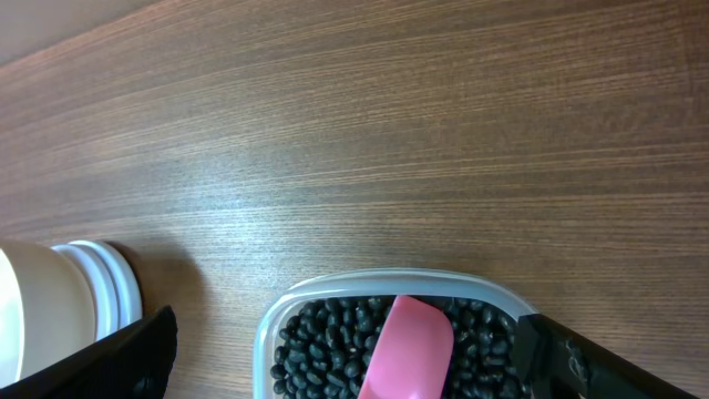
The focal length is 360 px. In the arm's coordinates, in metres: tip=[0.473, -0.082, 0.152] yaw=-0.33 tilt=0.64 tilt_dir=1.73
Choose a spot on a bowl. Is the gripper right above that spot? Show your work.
Bowl: pixel (380, 282)
Spot straight below the gripper: (412, 290)
Offset right in the image: about -0.017 m
Offset up in the image: about 0.004 m
Image right, in the arm's axes = (cos(yaw), sin(yaw)) = (cos(-0.33), sin(-0.33)) = (0.946, -0.324)
Image up, in the arm's axes = (-sin(yaw), cos(yaw)) = (0.324, 0.946)
Move = offset right * image right + offset up * image up = -0.017 * (0.946, -0.324) + 0.004 * (0.324, 0.946) = (-0.015, 0.009) m
Target = tip + move = (0.473, -0.082) + (-0.015, 0.009) = (0.458, -0.073) m
Length of the move = sqrt((-0.015)^2 + 0.009^2) = 0.017 m
Lined up (within 0.02 m)? 0.017 < 0.02, so yes
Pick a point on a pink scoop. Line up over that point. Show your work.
Pink scoop: pixel (407, 370)
Spot straight below the gripper: (412, 290)
Offset right in the image: about -0.002 m
Offset up in the image: about -0.035 m
Image right, in the arm's axes = (cos(yaw), sin(yaw)) = (cos(-0.33), sin(-0.33)) = (0.946, -0.324)
Image up, in the arm's axes = (-sin(yaw), cos(yaw)) = (0.324, 0.946)
Move = offset right * image right + offset up * image up = -0.002 * (0.946, -0.324) + (-0.035) * (0.324, 0.946) = (-0.013, -0.032) m
Target = tip + move = (0.473, -0.082) + (-0.013, -0.032) = (0.460, -0.114) m
Length of the move = sqrt((-0.013)^2 + (-0.032)^2) = 0.035 m
Already lined up (within 0.02 m)? 0.035 >= 0.02, so no
